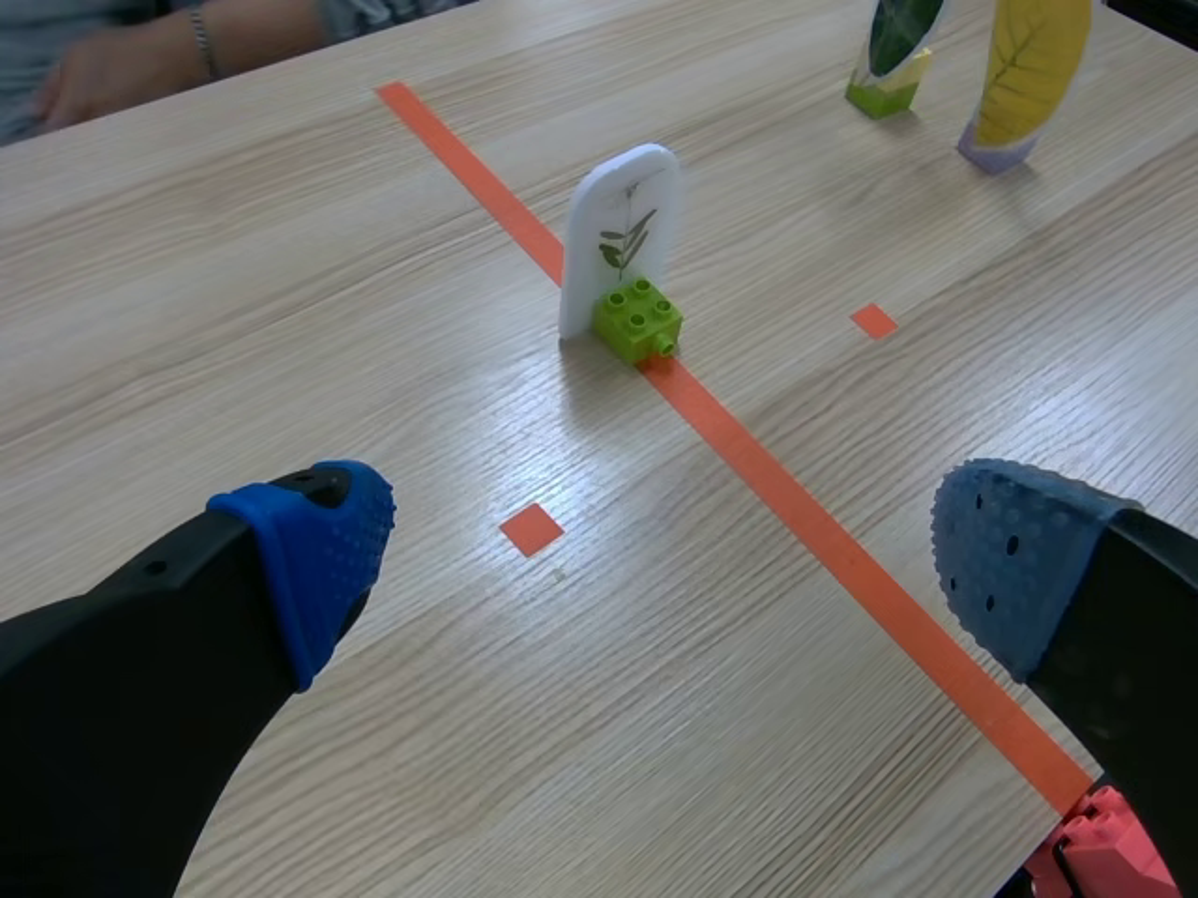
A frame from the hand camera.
1. What gripper opening do I need for the green brick at (639,322)?
Options: 2.2 centimetres | 4.1 centimetres
4.1 centimetres
2. Depth comparison between the green leaf at (912,27) and the green brick at (639,322): which is farther?
Options: the green leaf | the green brick
the green leaf
3. distance from camera to the yellow leaf at (1037,42)?
Options: 25.2 centimetres | 40.7 centimetres
40.7 centimetres
4. How far apart, point to point, are the yellow leaf at (1037,42) and the green leaf at (912,27)?
Options: 4.4 centimetres | 11.4 centimetres | 7.1 centimetres
7.1 centimetres
